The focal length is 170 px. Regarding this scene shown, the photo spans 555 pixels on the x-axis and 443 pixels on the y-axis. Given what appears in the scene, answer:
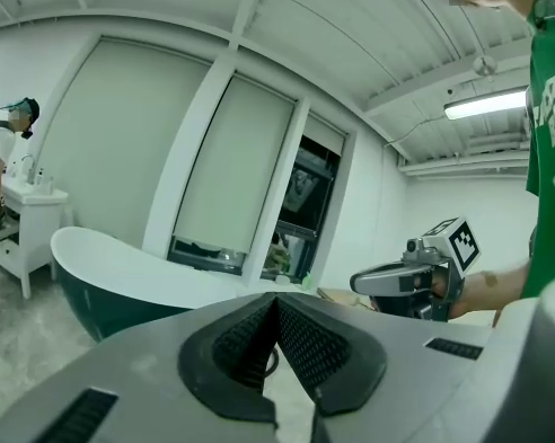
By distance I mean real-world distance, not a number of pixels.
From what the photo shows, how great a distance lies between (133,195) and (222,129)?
3.506 ft

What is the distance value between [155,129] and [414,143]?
3.319 meters

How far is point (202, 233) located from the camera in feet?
5.088

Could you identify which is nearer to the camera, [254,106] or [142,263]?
[142,263]

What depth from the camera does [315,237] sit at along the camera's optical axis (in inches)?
84.62

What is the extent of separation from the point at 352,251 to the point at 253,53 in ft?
8.417

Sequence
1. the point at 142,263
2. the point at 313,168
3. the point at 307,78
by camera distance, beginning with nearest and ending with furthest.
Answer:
the point at 142,263 < the point at 307,78 < the point at 313,168

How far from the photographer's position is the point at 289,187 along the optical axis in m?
1.967

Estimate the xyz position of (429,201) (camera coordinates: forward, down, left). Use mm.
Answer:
(2142, -275, -2352)

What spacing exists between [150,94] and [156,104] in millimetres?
141

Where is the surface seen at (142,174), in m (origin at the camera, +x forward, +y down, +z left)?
(1.275, -0.419, 1.236)

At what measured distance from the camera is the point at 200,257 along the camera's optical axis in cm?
171.3

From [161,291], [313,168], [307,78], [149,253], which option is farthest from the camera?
[313,168]

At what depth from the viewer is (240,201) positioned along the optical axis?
166.2 centimetres

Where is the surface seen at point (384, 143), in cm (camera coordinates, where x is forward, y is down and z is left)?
(216.5, -113.7, -160.1)

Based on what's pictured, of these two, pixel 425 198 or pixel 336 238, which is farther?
pixel 425 198

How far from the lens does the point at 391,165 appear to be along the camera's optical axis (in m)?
2.273

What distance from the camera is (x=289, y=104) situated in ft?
5.699

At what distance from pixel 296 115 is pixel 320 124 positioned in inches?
17.18

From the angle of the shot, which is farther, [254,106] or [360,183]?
[360,183]

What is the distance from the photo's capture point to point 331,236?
1.969 m

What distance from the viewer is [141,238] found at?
4.401 feet

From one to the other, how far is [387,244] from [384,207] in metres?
0.560
